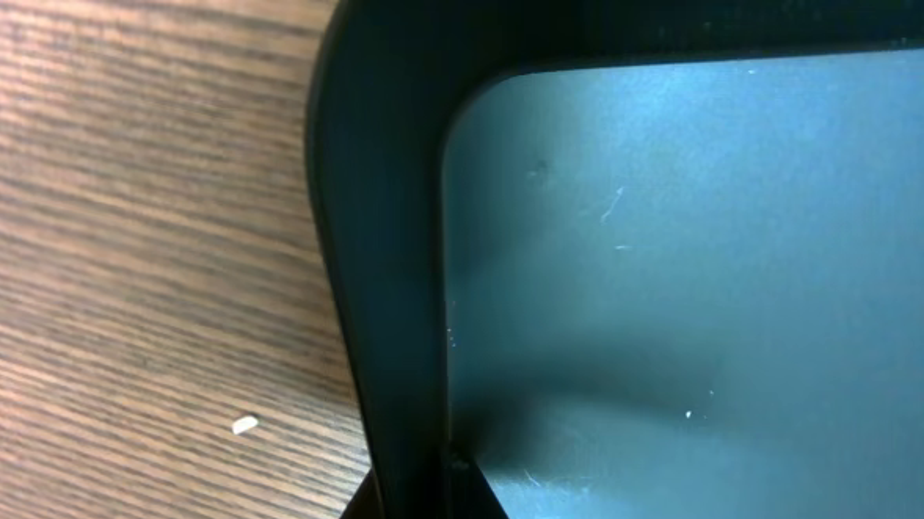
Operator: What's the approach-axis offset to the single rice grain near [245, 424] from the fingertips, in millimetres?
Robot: Approximately 15 mm
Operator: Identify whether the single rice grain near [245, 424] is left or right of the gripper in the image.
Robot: Left
